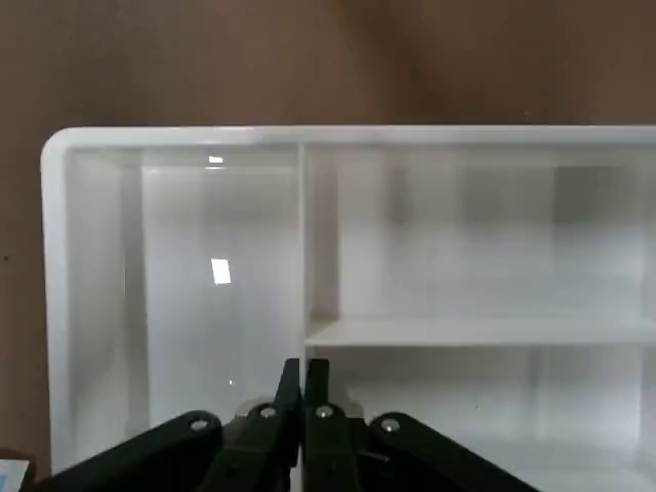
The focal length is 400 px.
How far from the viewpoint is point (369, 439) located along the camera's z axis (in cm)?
10.4

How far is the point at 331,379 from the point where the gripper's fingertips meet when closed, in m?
0.016

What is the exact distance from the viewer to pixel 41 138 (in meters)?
0.294

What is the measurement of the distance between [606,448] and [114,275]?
0.217m

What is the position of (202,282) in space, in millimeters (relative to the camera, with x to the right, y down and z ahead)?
(-54, 13, 169)

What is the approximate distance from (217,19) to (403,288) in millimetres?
275

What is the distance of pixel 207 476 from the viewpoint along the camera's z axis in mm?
77

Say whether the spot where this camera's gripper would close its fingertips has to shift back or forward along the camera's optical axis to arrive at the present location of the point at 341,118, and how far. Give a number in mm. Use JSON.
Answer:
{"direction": "forward", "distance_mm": 169}

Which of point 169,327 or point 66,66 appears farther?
point 66,66

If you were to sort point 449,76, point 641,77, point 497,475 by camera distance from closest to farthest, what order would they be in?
point 497,475
point 449,76
point 641,77

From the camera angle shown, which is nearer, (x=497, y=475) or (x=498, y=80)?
(x=497, y=475)

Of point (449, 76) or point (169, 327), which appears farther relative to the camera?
point (449, 76)

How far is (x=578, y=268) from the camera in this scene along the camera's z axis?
0.541 feet

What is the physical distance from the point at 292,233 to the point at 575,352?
0.420 ft

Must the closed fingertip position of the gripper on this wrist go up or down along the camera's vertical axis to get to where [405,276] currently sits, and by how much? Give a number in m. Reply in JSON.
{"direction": "up", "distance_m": 0.040}

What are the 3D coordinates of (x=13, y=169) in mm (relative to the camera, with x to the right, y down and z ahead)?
(-233, -61, 291)

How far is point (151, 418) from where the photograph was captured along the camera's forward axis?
17.0cm

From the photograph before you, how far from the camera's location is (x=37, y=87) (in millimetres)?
294

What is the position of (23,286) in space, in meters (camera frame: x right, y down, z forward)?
(-0.226, 0.026, 0.290)

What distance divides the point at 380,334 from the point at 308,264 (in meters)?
0.041

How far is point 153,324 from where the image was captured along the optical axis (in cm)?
16.9

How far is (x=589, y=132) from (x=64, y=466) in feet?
0.749

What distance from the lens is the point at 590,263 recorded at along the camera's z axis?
16.5cm

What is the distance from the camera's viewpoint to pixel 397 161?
6.32 inches

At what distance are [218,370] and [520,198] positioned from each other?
5.76 inches

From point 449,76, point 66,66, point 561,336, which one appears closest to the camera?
point 561,336

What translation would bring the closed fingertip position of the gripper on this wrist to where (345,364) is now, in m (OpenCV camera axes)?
(0.015, -0.003, 0.013)
